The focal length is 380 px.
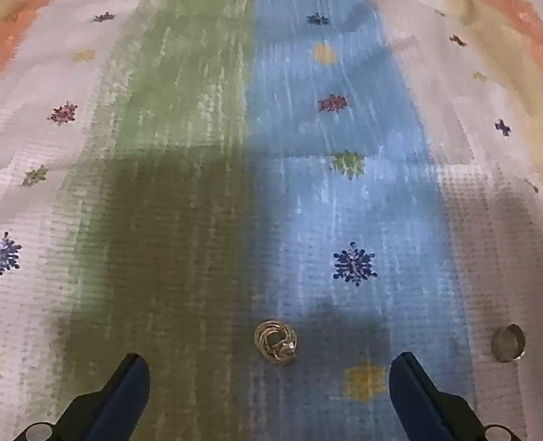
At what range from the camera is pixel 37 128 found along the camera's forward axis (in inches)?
8.65

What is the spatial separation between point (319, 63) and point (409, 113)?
0.075m

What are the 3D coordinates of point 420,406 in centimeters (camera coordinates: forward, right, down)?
(8.7, 4.0, 4.9)

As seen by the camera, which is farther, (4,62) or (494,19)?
(494,19)

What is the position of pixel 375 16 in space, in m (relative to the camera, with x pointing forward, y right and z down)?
(0.310, 0.097, -0.194)

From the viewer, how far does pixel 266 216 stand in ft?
0.641

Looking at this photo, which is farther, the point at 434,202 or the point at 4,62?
the point at 4,62

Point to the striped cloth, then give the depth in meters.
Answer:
[202,103], 0.235 meters

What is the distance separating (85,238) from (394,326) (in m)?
0.163

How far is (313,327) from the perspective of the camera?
17.0cm

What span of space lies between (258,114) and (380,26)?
0.545ft

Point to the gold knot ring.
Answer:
(276, 343)

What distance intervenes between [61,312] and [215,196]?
100 millimetres

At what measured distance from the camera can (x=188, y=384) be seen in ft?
0.495

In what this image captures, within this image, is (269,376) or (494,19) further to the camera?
(494,19)

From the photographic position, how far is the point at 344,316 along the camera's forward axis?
17.3cm

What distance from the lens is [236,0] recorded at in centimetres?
30.5

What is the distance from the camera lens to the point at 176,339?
0.161m

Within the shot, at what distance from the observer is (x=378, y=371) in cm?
16.1
